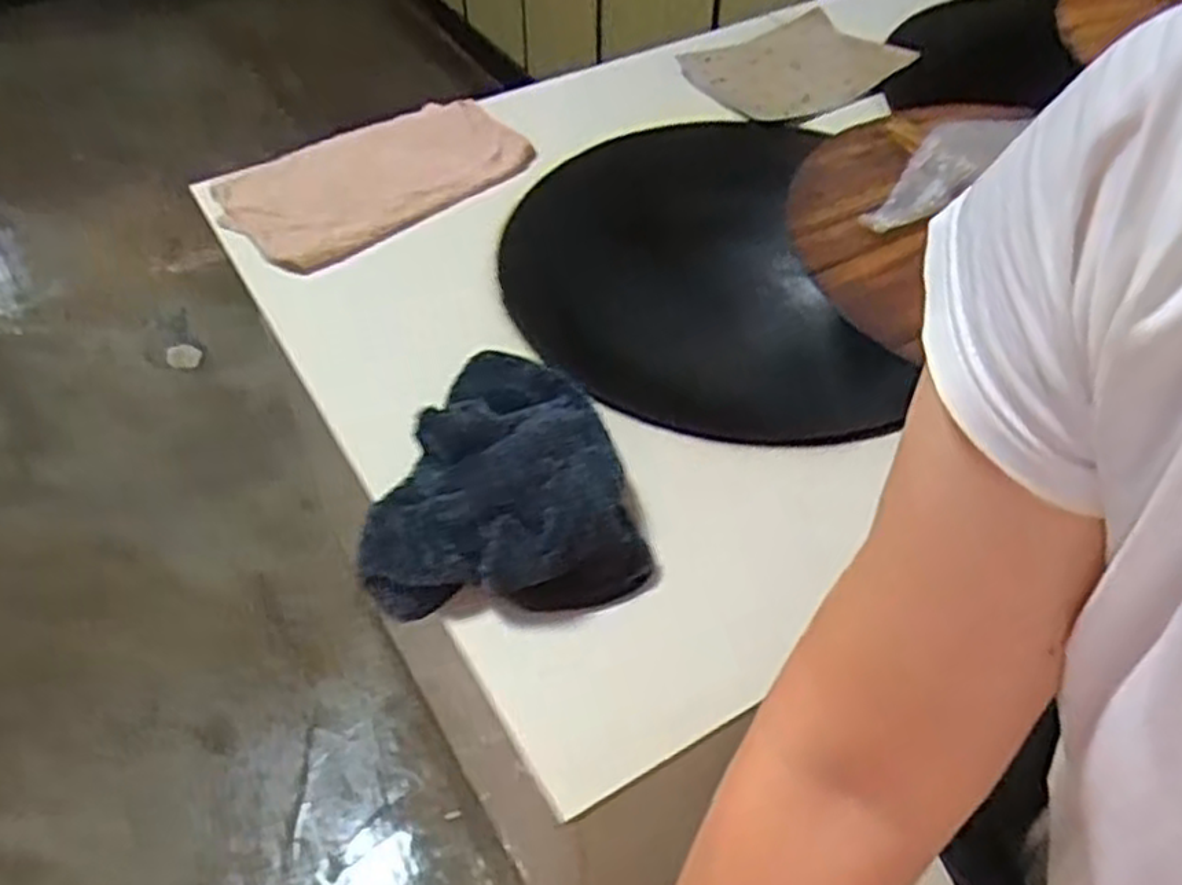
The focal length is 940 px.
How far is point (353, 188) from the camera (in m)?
1.010
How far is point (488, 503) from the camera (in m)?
0.689
